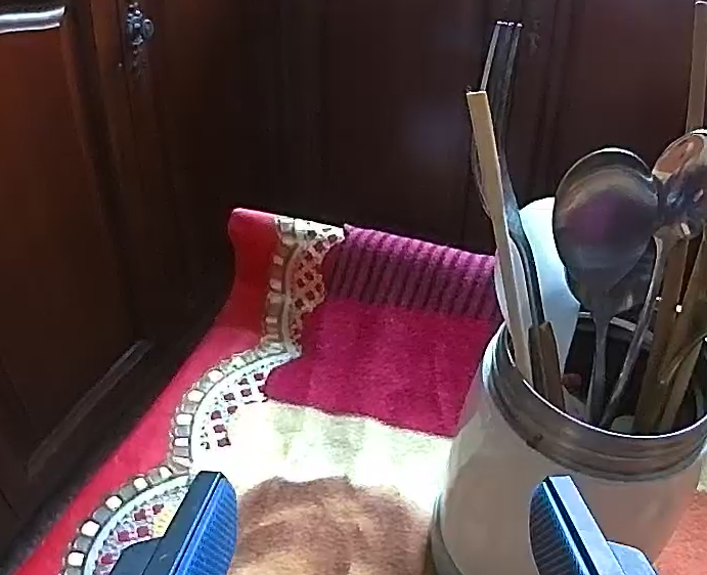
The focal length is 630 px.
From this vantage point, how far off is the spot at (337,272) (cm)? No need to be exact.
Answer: 39
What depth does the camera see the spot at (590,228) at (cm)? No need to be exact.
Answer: 20
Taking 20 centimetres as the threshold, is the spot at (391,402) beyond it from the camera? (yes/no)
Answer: Yes
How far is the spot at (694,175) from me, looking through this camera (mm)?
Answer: 191
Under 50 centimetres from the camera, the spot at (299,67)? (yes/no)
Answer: No
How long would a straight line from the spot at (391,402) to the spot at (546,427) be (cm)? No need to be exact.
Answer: 16
